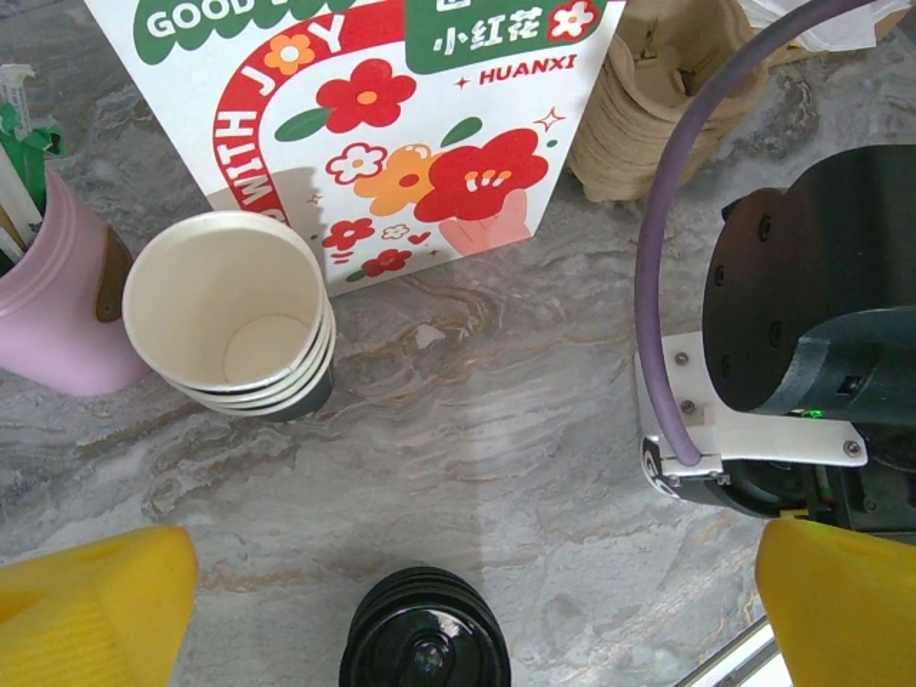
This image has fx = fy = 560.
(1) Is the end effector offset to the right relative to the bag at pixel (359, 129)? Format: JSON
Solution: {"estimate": true}
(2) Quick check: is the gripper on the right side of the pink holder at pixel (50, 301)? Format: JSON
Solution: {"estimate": true}
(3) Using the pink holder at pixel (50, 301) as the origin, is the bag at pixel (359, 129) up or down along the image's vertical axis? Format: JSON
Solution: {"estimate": "up"}
